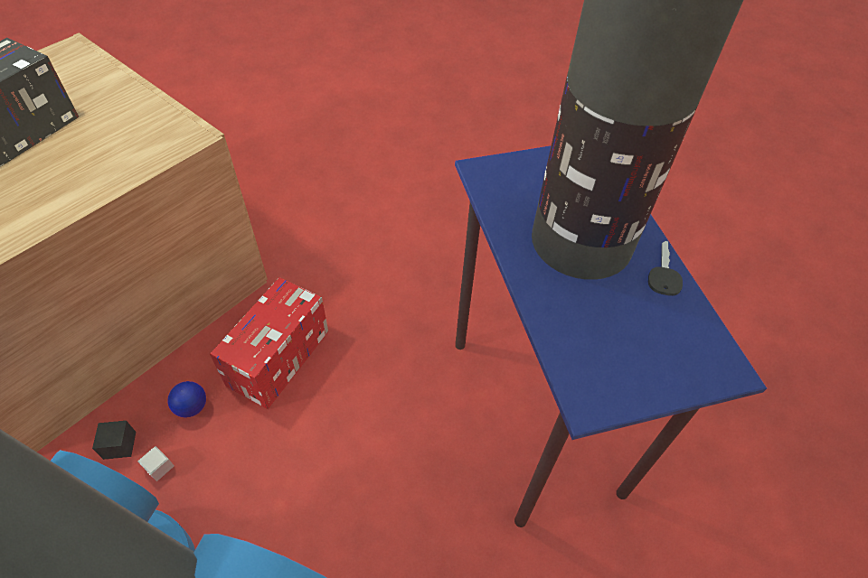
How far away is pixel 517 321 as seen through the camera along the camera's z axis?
2.753 ft

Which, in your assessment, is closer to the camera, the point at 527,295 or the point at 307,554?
the point at 527,295

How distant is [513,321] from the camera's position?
0.84 meters

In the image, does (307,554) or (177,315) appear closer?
(307,554)

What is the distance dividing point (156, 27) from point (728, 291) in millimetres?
1202

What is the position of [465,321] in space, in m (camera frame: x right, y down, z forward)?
(0.039, 0.041, 0.758)

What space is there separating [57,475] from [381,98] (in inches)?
37.26

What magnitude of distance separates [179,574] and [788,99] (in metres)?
1.29

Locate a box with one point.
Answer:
[271, 342]

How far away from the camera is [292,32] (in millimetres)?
1271

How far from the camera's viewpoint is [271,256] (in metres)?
0.90

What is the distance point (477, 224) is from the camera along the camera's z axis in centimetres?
62.1

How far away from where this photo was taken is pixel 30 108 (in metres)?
0.63

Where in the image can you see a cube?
(114,440)

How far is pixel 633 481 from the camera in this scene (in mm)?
651

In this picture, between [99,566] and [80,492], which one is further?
[80,492]

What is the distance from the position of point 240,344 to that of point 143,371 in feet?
0.52

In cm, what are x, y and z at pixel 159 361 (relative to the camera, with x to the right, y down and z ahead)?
(-35.2, 9.3, 78.5)

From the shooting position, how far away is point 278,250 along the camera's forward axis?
906 mm
